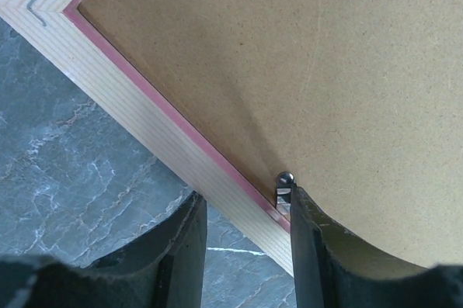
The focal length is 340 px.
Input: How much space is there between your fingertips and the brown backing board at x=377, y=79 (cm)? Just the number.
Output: 7.1
